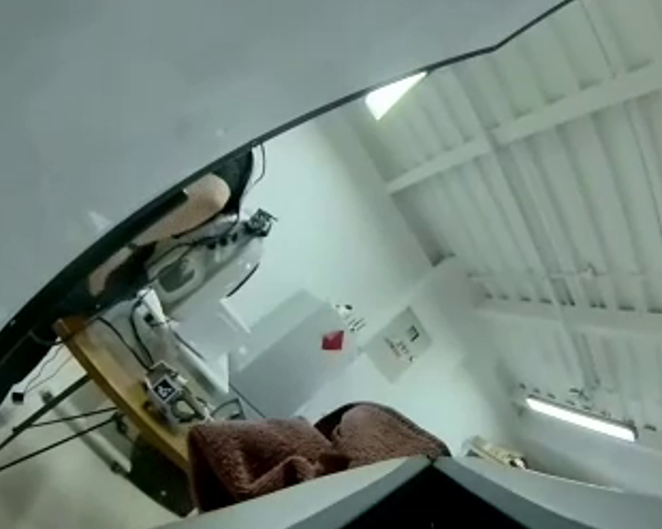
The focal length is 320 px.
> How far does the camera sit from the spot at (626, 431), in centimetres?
155.9 cm.
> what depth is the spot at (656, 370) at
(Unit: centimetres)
148.2 cm.
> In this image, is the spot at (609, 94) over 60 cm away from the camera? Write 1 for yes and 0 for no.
1
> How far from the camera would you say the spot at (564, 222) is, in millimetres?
1676 mm.
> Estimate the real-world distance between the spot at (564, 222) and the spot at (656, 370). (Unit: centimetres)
138.6 cm.
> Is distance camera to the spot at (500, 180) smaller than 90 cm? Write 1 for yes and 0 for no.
0
